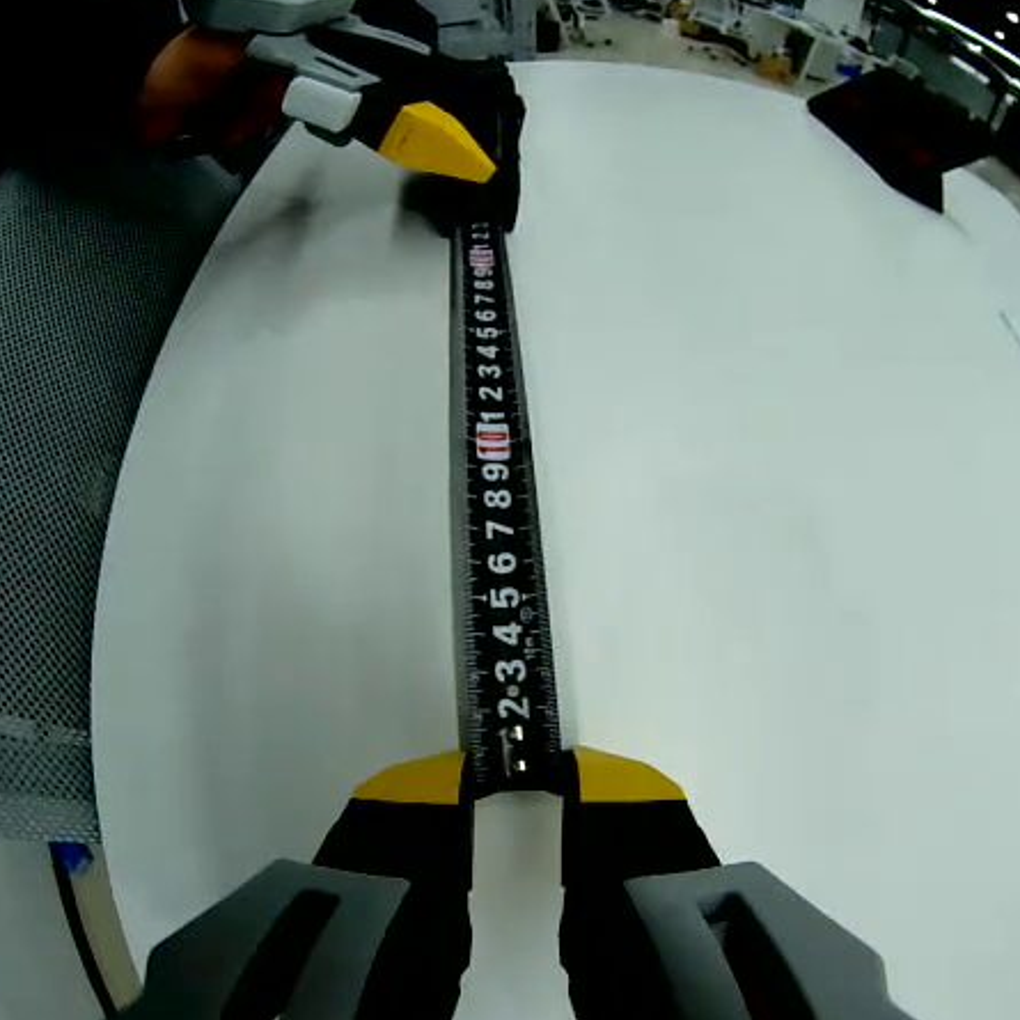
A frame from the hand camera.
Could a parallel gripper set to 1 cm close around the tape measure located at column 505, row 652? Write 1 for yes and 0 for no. 0
